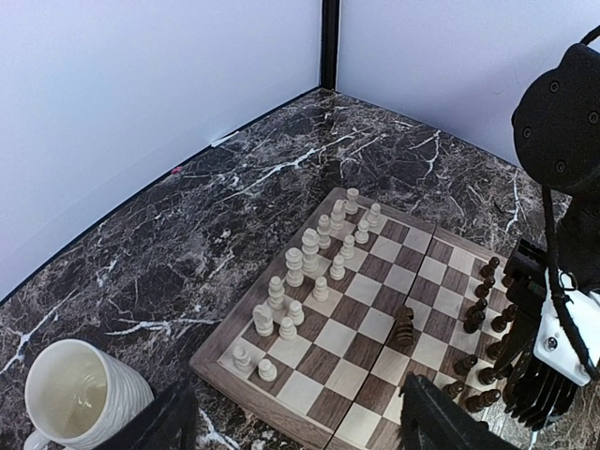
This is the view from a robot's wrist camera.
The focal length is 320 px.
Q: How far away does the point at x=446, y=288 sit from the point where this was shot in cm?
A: 31.3
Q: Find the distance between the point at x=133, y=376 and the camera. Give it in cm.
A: 24.4
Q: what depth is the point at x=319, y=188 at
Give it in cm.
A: 46.3
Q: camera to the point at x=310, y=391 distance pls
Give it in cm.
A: 25.0
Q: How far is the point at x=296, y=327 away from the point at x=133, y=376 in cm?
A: 16.0
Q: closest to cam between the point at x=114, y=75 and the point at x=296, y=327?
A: point at x=296, y=327
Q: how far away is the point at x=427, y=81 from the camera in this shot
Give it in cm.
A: 60.1
